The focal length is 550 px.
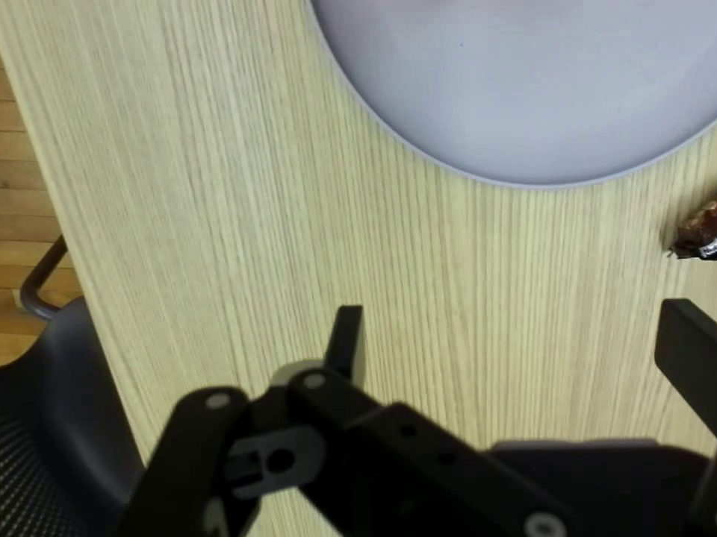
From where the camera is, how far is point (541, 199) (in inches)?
12.90

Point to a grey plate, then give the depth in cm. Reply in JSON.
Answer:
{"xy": [561, 126], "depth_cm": 30.4}

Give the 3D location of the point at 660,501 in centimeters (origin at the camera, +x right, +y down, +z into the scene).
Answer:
(4.5, 3.5, 7.8)

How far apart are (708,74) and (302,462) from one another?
0.985 feet

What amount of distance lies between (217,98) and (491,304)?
21.5 cm

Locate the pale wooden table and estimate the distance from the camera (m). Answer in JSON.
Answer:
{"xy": [464, 284], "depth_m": 0.358}

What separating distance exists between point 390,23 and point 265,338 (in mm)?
225

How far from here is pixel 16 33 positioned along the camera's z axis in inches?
13.00

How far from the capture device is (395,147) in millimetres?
327

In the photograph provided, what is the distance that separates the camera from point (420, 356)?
0.386 metres

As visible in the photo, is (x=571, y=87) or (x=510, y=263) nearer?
(x=571, y=87)

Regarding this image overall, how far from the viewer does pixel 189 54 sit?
321 mm

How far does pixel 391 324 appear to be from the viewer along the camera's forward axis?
0.378 metres

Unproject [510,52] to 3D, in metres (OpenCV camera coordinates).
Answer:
(0.084, -0.119, 0.293)

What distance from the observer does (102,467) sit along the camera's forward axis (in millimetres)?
798

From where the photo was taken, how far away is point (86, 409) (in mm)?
770

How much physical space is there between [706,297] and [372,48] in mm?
264

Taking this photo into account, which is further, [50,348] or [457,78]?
[50,348]
